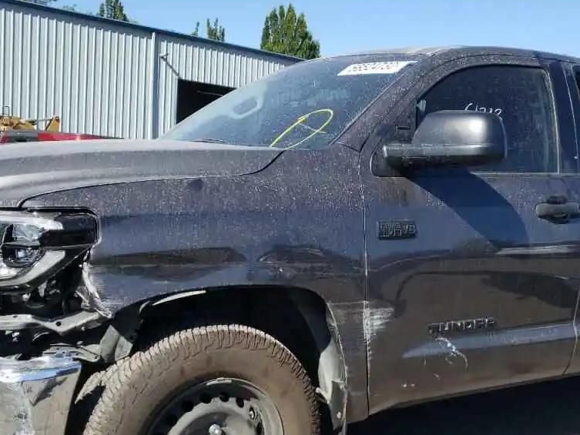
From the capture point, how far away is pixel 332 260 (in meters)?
3.08

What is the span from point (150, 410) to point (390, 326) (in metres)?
1.01

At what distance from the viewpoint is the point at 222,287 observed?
2882 millimetres

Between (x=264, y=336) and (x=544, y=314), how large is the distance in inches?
57.9

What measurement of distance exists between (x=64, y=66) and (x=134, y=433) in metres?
21.2

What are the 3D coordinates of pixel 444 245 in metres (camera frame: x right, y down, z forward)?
(0.63, 0.12, 3.35)

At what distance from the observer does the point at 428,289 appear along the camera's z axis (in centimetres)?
333

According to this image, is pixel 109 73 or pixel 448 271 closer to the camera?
pixel 448 271

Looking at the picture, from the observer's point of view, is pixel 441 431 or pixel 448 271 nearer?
pixel 448 271

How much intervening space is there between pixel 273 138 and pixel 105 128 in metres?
21.4

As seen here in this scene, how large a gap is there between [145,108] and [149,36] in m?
2.04

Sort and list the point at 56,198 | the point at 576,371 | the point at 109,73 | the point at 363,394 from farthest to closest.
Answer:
the point at 109,73 > the point at 576,371 > the point at 363,394 > the point at 56,198

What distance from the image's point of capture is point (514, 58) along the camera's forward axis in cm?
397

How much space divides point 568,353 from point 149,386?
83.2 inches

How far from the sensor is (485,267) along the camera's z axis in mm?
3476

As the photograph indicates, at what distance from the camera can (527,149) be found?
3.83 m

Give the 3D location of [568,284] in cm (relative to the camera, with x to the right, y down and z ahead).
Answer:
(131, 31, 379)

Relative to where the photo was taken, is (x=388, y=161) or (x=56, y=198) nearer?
(x=56, y=198)

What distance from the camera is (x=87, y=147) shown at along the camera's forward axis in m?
3.07

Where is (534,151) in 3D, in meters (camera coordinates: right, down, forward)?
(1.16, -0.31, 3.86)

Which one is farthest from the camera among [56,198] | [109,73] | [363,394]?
[109,73]

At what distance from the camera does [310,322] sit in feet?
10.3

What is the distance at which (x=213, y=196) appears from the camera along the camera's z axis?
9.52ft
